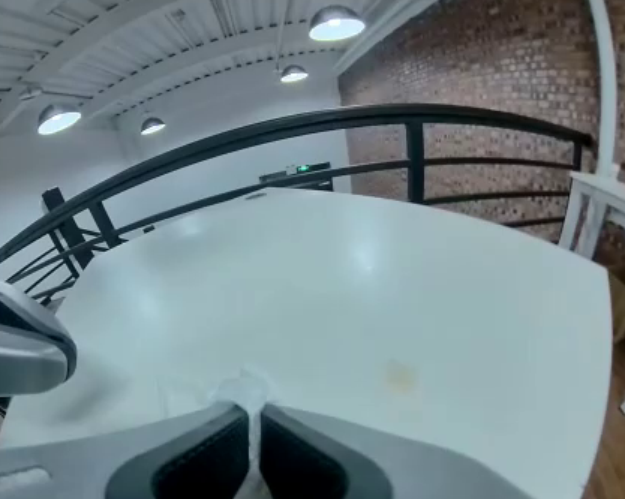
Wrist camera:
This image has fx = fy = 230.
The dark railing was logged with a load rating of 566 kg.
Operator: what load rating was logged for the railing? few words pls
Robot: 566 kg
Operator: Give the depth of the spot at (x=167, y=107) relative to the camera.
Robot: 425.9cm
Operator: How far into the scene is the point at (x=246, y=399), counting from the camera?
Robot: 8.6cm
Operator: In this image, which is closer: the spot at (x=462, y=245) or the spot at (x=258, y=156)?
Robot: the spot at (x=462, y=245)
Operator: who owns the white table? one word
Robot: Unknown
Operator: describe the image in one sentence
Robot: A wide-angle view from a gripper over a white tabletop, with a dark railing behind it, a brick wall to the right and lit lamps hanging from the ceiling.
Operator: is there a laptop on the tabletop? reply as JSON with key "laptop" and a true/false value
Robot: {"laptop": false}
